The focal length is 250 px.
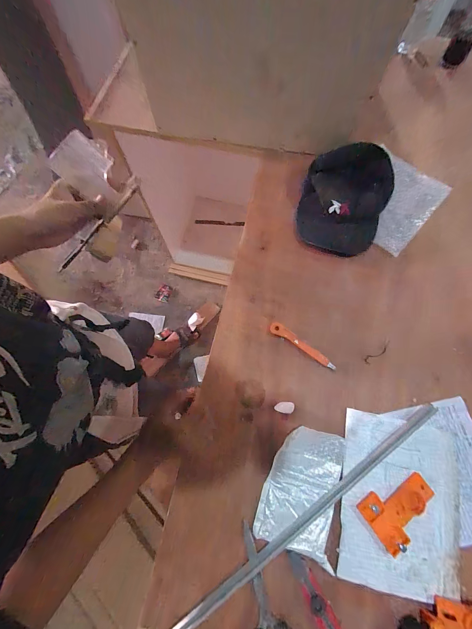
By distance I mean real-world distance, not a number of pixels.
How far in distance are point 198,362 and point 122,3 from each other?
119.2 centimetres

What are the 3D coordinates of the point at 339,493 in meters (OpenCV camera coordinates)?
(0.170, 0.293, 0.411)

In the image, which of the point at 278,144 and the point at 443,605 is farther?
the point at 278,144

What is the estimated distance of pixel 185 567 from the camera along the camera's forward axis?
405 millimetres

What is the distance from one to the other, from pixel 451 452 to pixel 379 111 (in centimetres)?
99.0

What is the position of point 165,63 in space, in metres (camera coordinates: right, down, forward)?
(-0.170, -0.609, 0.608)

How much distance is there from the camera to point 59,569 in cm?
30.5

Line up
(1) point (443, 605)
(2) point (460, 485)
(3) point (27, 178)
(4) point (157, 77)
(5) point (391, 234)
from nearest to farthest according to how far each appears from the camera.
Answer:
(1) point (443, 605), (2) point (460, 485), (5) point (391, 234), (4) point (157, 77), (3) point (27, 178)

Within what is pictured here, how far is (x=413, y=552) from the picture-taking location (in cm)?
38.6

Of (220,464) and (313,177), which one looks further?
(313,177)

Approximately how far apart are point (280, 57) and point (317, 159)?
0.795 feet

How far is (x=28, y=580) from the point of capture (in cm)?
29.2

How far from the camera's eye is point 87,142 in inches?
14.29

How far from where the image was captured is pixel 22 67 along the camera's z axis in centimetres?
78.3

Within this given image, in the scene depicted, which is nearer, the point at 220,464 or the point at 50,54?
the point at 220,464

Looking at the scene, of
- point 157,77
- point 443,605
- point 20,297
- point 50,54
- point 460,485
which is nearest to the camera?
point 20,297

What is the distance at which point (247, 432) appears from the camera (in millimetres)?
455

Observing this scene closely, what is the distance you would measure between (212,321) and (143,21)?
44.02 inches

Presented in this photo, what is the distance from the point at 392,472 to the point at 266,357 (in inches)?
11.02

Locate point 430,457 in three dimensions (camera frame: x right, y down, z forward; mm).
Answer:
(329, 241, 424)

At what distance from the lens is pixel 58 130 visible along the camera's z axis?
91.0cm

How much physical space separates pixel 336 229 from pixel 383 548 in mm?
577

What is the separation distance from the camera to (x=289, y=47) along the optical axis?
0.345m
